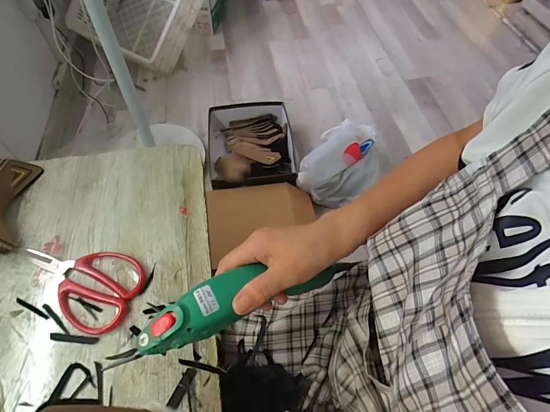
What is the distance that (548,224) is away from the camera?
217 mm

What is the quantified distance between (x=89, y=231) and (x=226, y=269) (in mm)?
259

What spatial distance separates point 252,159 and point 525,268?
0.983 m

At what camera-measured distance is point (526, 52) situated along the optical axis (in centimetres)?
173.9

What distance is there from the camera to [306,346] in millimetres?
441

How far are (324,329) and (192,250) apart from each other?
0.647 feet

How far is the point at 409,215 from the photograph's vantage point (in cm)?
30.1

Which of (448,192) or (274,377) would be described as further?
(274,377)

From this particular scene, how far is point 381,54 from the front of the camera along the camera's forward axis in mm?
1619

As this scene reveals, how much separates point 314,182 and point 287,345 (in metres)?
0.653

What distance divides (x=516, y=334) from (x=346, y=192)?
0.926m

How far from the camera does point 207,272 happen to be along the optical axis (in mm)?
449

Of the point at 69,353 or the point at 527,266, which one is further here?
the point at 69,353

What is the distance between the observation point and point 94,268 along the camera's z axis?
1.462 feet

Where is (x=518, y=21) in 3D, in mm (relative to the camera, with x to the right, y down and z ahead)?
(1278, -974, 1854)

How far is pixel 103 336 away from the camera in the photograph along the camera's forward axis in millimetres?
407

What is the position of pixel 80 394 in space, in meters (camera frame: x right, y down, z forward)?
(-0.211, 0.204, 0.373)

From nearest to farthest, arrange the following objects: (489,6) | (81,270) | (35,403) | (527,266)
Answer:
(527,266)
(35,403)
(81,270)
(489,6)

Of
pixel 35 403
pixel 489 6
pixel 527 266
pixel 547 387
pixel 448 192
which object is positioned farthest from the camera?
pixel 489 6

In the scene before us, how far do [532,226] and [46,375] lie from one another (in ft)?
1.566

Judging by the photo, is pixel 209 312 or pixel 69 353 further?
pixel 69 353

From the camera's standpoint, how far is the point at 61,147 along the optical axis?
130.4 cm

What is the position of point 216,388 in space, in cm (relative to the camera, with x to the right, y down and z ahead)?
(-6.4, 19.6, 38.1)
